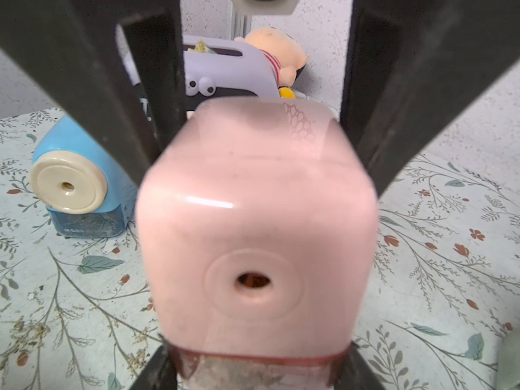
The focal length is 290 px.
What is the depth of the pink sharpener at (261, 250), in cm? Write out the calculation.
True size: about 4.8 cm
Edges: (141, 250), (373, 250)
Apparent size = 373 - 141 = 232 px
Distance = focal length * true size / apparent size = 290 * 4.8 / 232 = 6.0 cm
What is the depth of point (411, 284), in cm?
25.9
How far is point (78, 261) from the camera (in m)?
0.23
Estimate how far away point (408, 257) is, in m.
0.28
